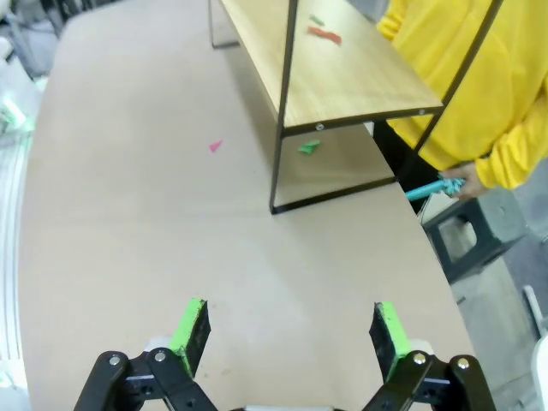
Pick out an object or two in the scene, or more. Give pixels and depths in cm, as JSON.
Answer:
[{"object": "shelf", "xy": [360, 72], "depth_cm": 28.3}, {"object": "black stool", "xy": [462, 235], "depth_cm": 112.7}]

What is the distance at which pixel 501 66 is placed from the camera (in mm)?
327

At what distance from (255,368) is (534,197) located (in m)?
1.779

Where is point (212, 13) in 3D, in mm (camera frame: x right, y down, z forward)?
(-136, -505, 667)

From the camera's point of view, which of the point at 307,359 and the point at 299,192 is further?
the point at 299,192

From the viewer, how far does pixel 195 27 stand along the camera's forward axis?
25.26 inches

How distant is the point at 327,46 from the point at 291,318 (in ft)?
1.000

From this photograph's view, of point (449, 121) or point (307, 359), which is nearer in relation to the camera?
point (307, 359)

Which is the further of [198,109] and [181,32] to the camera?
[181,32]

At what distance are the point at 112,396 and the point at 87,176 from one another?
0.482 metres

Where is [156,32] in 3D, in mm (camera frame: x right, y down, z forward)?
(-276, -456, 659)

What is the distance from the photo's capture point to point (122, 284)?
0.375m

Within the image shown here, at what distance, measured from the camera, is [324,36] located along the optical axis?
1.043 ft

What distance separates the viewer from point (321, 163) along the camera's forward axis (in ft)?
1.408

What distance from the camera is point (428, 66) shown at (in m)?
0.437

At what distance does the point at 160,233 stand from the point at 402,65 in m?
0.361

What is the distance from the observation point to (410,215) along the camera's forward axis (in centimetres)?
37.9

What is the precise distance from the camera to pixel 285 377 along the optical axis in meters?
0.307
